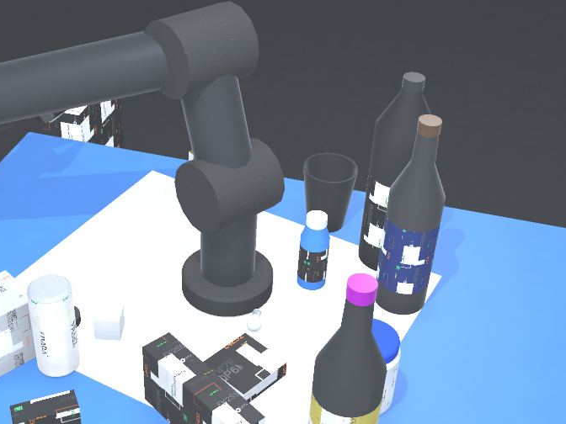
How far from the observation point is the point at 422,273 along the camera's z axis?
1232mm

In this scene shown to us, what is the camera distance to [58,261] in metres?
1.326

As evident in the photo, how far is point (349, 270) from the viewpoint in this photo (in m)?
1.346

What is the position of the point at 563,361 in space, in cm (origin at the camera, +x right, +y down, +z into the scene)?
(38.6, 20.6, 121.2)

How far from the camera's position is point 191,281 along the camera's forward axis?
4.106ft

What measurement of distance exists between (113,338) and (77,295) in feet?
0.356

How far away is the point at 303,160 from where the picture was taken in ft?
9.497

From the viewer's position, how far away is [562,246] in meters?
1.426

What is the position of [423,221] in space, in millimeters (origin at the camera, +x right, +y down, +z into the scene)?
(187, 13, 1173)

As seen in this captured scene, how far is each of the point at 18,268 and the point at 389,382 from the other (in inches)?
22.87

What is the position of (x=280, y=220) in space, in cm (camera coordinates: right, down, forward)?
(-0.3, 1.4, 143.9)

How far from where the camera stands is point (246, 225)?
3.913ft

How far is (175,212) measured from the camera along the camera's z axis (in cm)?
144.2

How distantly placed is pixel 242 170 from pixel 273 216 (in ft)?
1.007

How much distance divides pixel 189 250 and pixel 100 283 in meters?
0.149

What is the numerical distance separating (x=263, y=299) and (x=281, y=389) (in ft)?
0.522

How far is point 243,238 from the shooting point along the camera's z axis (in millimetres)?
1204

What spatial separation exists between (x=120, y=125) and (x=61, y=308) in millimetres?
1708
